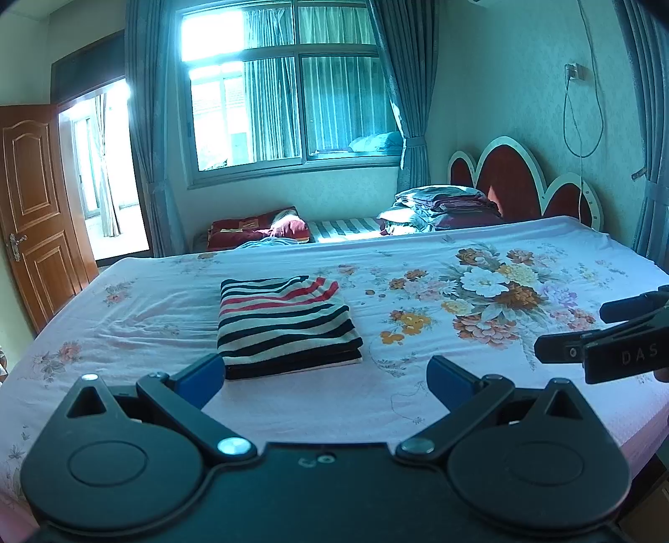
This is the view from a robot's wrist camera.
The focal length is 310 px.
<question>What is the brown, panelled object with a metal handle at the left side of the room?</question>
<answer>A wooden door</answer>
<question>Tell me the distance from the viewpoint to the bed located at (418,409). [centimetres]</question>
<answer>36.9</answer>
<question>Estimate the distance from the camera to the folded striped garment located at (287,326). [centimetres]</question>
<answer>49.3</answer>
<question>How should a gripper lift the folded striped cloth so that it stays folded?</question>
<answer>Grip all layers together and lift gently</answer>
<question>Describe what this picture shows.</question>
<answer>A black gripper is in front of a bed with a floral sheet and a folded striped cloth on it, in a bedroom with blue curtains, a window and an open door.</answer>
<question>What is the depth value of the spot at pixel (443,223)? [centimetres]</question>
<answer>138.4</answer>
